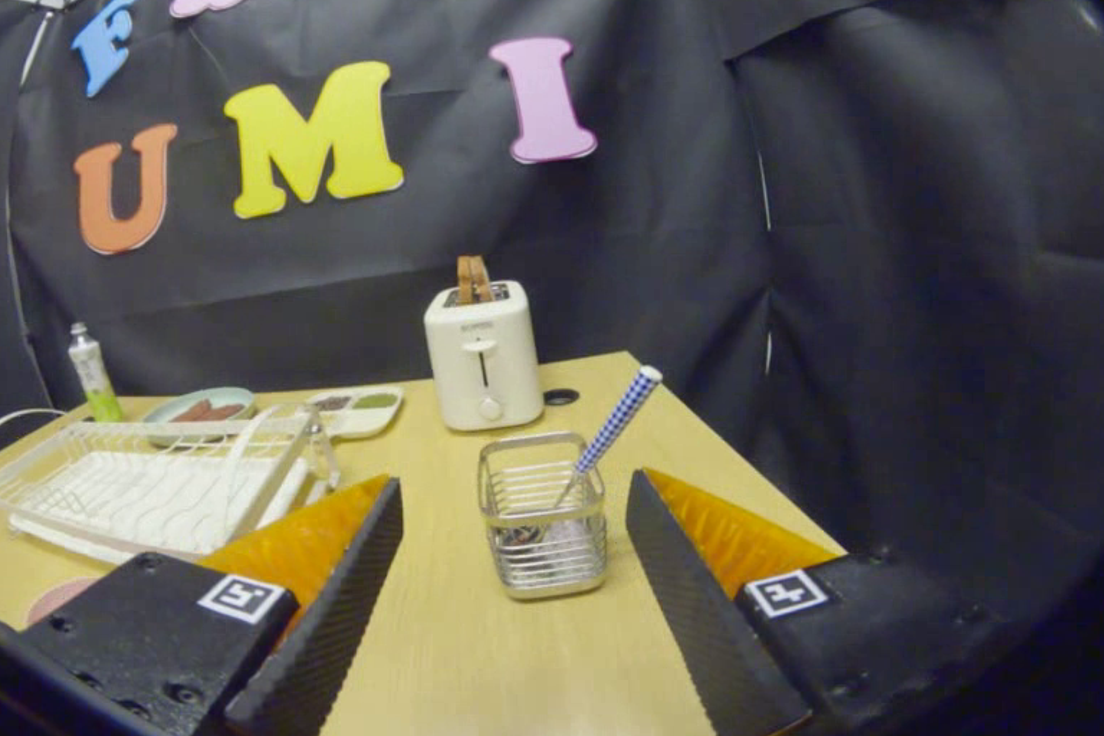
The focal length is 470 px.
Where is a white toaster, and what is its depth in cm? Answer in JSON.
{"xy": [479, 334], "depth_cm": 50.6}
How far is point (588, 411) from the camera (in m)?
0.538
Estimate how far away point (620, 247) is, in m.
0.860
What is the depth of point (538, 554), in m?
0.245
